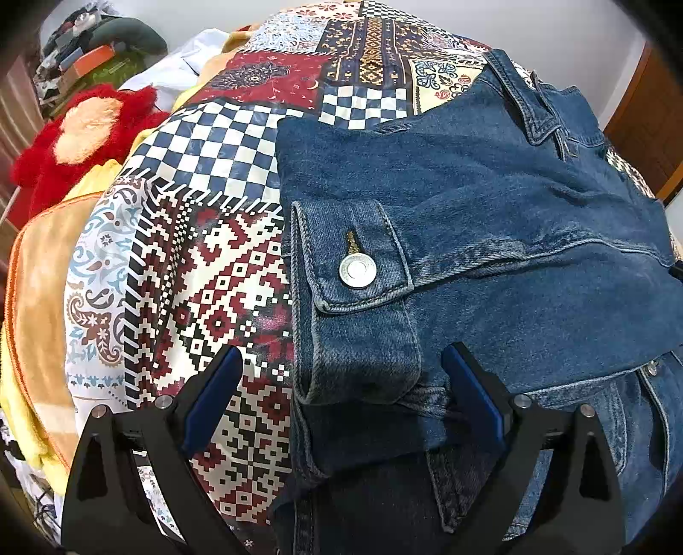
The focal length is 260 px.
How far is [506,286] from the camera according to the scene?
0.11 meters

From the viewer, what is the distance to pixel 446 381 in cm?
9.9

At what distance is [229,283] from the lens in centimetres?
15.8

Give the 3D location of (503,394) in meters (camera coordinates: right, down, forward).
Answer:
(0.053, 0.040, 0.068)

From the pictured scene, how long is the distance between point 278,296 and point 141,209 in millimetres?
115

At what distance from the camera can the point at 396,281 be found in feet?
0.37

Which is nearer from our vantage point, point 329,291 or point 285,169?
point 329,291

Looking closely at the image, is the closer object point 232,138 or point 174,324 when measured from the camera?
point 174,324

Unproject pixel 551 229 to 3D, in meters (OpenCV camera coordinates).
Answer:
(0.124, -0.027, 0.118)

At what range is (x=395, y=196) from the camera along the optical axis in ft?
0.47

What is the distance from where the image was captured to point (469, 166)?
14.8cm

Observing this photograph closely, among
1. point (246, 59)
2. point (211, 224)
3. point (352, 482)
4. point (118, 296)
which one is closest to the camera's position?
point (352, 482)

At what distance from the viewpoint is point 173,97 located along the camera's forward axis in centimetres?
35.8

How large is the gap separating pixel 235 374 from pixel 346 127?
0.22 metres

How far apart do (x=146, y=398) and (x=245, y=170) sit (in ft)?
0.59

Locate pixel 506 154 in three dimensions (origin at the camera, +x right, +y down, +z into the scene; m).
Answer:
(0.120, -0.088, 0.151)

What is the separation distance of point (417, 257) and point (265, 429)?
0.12 metres

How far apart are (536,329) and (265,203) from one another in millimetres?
192

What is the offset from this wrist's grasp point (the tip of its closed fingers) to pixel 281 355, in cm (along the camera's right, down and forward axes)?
(-3.5, 1.2, 1.2)

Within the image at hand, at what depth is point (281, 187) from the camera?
5.98 inches

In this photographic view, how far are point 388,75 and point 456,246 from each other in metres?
0.22

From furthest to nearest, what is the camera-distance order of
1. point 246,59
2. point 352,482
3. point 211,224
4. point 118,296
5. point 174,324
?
point 246,59 > point 211,224 > point 174,324 > point 118,296 > point 352,482

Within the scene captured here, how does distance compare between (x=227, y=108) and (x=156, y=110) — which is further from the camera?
(x=156, y=110)

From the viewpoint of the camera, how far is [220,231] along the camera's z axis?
0.17 m

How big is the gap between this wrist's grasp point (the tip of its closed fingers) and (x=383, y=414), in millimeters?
44

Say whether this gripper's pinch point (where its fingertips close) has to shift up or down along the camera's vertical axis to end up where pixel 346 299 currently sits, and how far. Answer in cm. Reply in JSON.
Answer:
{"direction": "up", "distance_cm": 2.4}

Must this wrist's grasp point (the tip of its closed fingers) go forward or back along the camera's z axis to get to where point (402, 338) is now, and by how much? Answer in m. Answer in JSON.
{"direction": "back", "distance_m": 0.028}
